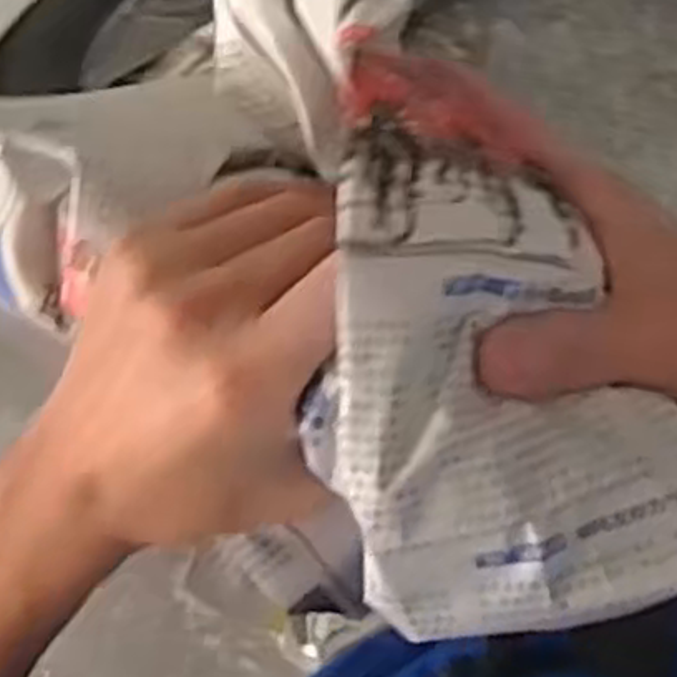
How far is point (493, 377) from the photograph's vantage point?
305 mm

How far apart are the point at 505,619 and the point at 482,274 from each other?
0.09m

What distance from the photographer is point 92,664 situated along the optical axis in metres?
1.48

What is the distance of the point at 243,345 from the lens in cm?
29.7

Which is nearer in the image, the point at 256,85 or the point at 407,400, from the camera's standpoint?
the point at 407,400

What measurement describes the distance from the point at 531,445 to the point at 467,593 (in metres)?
0.04

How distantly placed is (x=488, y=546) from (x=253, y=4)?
0.17 m

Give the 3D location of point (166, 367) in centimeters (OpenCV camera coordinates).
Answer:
(-4.5, 0.7, 30.4)

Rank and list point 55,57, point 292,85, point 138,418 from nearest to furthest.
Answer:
point 138,418 < point 292,85 < point 55,57

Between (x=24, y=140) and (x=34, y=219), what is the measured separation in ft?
0.08

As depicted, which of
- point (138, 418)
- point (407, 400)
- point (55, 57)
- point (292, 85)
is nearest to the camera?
point (407, 400)

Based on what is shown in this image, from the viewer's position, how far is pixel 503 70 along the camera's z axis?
1565 mm

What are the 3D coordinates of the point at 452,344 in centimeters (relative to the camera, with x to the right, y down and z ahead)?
(2.9, 0.1, 29.6)

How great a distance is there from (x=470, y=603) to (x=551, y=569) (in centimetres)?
2.3

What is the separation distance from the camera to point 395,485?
29.1 cm

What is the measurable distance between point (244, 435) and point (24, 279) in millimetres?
108

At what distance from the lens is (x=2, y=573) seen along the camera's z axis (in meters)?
0.34

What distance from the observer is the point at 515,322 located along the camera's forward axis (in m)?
0.31

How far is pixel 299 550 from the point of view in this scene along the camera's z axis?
367 mm

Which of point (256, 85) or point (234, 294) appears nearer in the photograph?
point (234, 294)

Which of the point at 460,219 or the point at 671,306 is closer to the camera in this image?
the point at 460,219

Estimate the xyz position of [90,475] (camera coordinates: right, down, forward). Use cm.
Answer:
(-7.0, 3.8, 33.1)

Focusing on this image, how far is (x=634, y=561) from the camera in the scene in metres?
0.30
